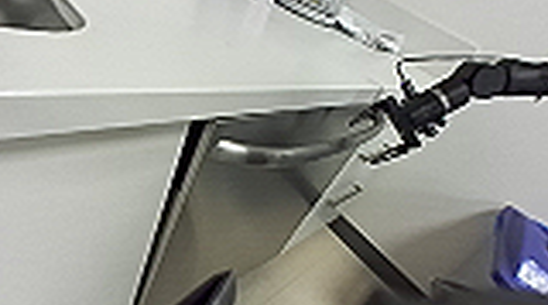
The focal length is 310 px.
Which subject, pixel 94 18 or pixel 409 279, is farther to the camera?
pixel 409 279

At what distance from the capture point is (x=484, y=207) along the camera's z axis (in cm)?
114.0

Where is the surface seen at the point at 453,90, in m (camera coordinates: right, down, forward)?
(0.356, -0.122, 0.611)

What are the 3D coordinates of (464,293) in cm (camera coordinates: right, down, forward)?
(10.1, 7.5, 16.5)

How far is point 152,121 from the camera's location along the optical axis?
1.069ft

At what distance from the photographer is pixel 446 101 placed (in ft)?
1.998

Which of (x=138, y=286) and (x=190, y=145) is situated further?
(x=138, y=286)

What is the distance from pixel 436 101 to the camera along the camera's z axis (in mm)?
610

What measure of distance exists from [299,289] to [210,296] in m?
1.248

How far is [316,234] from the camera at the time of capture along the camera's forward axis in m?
1.529

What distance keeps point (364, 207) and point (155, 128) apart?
1238 mm

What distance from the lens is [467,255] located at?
1201 mm

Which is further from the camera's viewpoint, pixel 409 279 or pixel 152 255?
pixel 409 279

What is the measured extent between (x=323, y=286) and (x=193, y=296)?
4.332ft

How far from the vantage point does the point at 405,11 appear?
1210mm

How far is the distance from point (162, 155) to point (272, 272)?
0.987m

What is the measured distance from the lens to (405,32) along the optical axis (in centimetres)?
122.0

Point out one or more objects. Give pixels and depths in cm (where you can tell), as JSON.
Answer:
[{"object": "blue bin", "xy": [536, 262], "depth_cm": 77.4}, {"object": "bar handle", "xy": [279, 152]}, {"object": "dishwasher", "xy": [244, 217]}]
